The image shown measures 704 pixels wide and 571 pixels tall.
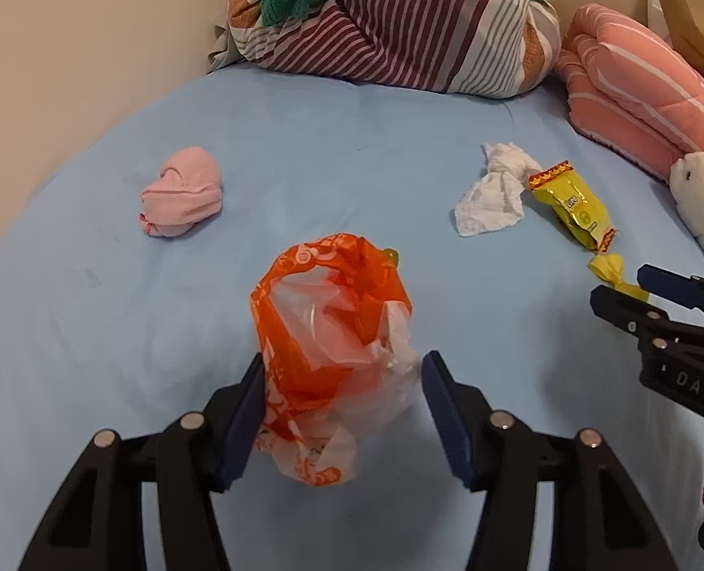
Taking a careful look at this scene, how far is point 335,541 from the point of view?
10.5 centimetres

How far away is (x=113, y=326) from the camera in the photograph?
16.3 centimetres

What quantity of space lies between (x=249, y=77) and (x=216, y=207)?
1.105 feet

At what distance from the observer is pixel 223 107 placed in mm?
334

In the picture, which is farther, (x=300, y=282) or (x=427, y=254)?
(x=427, y=254)

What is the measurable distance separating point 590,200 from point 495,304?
136mm

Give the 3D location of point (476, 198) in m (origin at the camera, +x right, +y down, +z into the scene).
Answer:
(0.093, -0.064, 0.218)

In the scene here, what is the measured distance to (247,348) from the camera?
159 mm

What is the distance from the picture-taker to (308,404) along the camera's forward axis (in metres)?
0.104

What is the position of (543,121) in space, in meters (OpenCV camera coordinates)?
(0.259, -0.220, 0.331)

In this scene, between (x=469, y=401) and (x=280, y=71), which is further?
(x=280, y=71)

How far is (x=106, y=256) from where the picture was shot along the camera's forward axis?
19.7 centimetres

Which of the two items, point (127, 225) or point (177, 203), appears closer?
point (177, 203)

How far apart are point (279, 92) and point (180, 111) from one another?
0.142 metres

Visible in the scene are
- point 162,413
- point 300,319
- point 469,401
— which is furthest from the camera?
point 162,413

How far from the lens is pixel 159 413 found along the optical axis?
13.5 centimetres

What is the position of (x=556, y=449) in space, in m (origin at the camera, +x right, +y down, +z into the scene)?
(0.057, 0.046, 0.066)

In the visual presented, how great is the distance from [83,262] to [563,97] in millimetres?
733

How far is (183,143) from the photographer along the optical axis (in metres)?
0.286

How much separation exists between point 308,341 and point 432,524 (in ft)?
0.329

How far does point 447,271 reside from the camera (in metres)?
0.188

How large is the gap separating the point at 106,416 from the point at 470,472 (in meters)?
0.184

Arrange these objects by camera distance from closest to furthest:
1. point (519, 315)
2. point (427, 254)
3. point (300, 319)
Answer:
point (300, 319)
point (519, 315)
point (427, 254)
